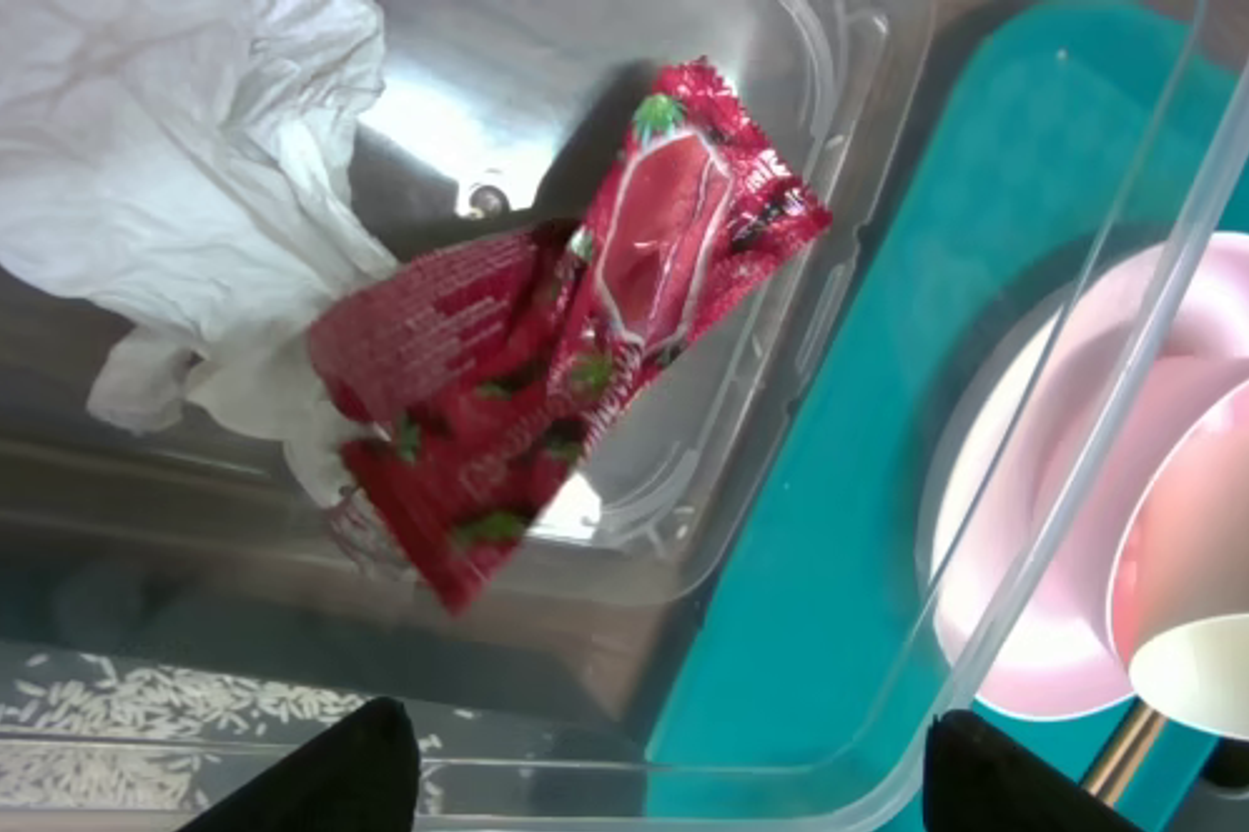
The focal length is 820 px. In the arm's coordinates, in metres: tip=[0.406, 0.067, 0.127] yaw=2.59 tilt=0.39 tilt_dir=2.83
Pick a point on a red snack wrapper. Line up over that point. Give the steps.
Red snack wrapper: pixel (490, 354)
Where the gripper would land: (541, 519)
Error right in the picture ~ -0.004 m
Error up in the picture ~ 0.025 m
Picture right, in the arm's axes = (cos(yaw), sin(yaw)) = (cos(2.59), sin(2.59)) = (-0.852, 0.524)
Picture up, in the arm's axes = (-sin(yaw), cos(yaw)) = (-0.524, -0.852)
Move = error right * picture right + error up * picture up = -0.004 * (-0.852, 0.524) + 0.025 * (-0.524, -0.852) = (-0.010, -0.023) m
Goal = tip + move = (0.406, 0.067) + (-0.010, -0.023) = (0.396, 0.044) m
Length of the move = sqrt((-0.010)**2 + (-0.023)**2) = 0.025 m
Lined up before the move (within 0.02 m)? 0.025 >= 0.02, so no
